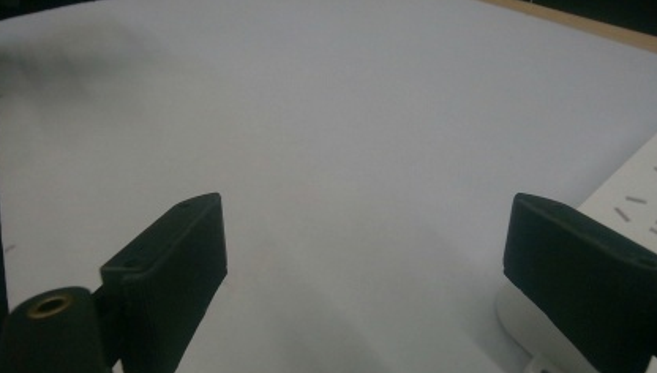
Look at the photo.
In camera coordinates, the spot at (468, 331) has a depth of 0.15 m.
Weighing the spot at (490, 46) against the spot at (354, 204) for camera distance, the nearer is the spot at (354, 204).
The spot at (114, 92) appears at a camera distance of 0.30 m.
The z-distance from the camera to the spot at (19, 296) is 0.17 m.
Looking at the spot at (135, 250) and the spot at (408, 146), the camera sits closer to the spot at (135, 250).
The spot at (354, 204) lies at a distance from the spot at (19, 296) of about 0.18 m.
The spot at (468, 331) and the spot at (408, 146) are 0.13 m apart.
